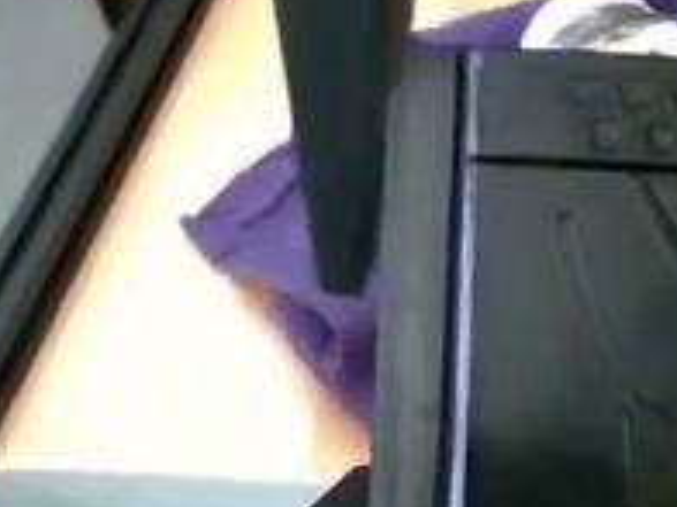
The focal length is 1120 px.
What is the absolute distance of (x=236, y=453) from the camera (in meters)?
0.33

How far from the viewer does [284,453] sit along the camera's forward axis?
325mm

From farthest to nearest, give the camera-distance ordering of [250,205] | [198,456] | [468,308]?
1. [250,205]
2. [198,456]
3. [468,308]

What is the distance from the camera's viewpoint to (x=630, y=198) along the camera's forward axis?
0.08m

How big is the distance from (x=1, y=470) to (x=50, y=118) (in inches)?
62.61

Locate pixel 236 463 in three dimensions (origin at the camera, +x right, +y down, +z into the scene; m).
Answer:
(-0.029, 0.062, 0.326)

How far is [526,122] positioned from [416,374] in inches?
0.82

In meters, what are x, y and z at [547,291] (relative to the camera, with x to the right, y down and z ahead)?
(0.015, 0.003, 0.080)

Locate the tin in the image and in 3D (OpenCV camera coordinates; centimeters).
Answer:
(613,22), at (8.3, -6.9, 33.7)

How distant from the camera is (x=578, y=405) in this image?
3.03 inches

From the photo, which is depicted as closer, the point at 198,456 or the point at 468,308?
the point at 468,308

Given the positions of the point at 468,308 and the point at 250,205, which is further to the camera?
the point at 250,205

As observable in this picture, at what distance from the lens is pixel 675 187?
0.268 ft

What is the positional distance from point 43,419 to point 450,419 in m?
0.29

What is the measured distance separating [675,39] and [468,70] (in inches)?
10.13

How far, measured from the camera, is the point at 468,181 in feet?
0.27

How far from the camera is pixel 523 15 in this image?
1.243ft

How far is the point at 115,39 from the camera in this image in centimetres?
43.2
